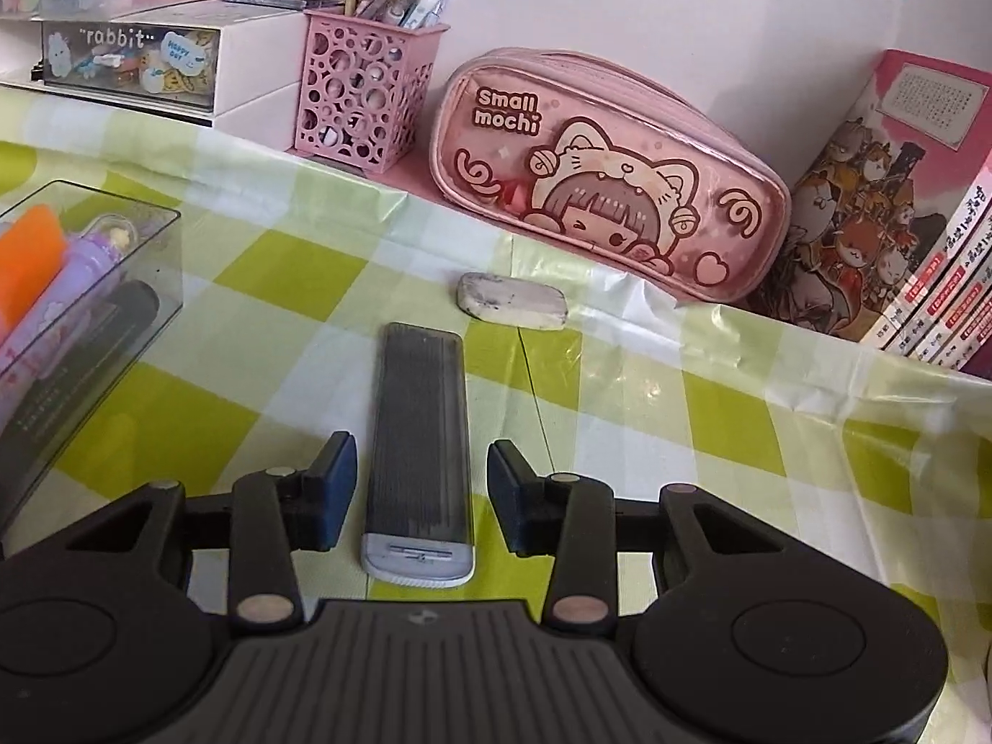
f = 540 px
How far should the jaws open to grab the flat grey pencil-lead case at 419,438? 2.8 centimeters
